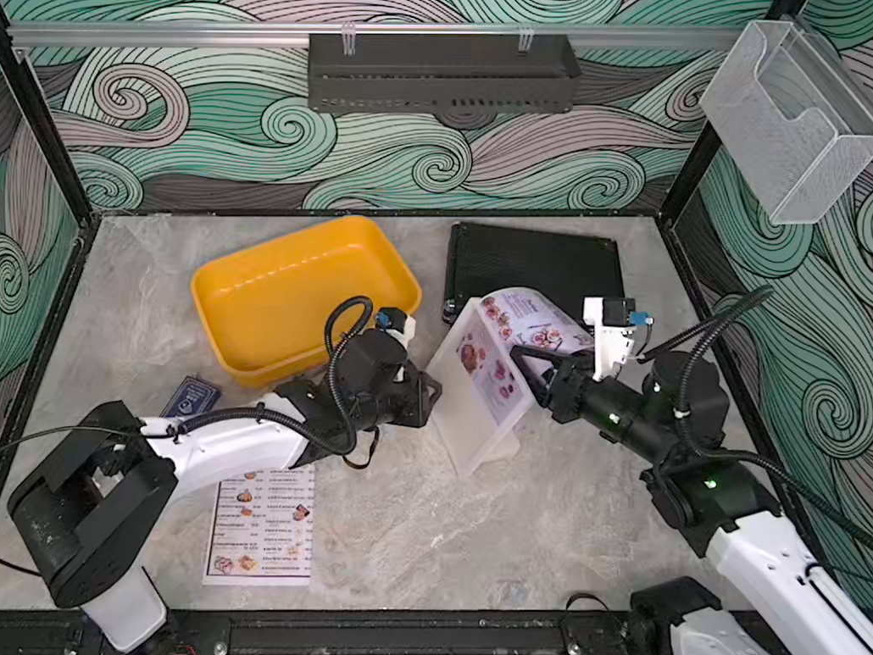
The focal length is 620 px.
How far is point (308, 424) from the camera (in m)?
0.614
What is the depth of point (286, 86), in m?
1.067
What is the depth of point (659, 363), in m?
0.594
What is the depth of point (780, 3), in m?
0.924
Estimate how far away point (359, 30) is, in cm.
96.1
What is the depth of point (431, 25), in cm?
97.2
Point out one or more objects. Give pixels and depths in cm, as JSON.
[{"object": "dim sum menu sheet", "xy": [263, 522], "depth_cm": 85.2}, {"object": "blue playing card box", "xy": [192, 396], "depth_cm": 95.5}]
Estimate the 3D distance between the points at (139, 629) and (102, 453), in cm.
23.3
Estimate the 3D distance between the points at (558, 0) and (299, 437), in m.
0.768
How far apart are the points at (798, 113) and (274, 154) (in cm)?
81.8
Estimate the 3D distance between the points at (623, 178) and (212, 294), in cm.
83.0
